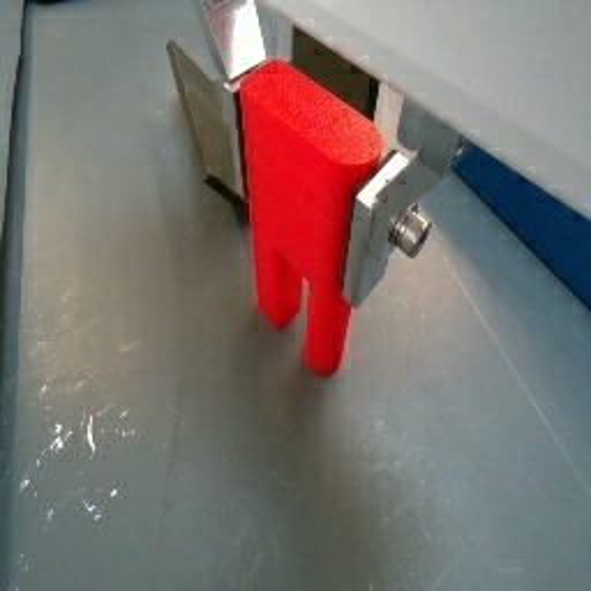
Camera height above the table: 6.6 inches
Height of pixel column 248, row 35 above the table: 4.0 inches
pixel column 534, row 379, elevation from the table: 0.0 inches
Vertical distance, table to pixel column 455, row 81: 5.2 inches
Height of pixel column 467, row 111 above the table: 5.1 inches
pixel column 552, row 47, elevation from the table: 5.6 inches
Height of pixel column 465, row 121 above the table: 5.0 inches
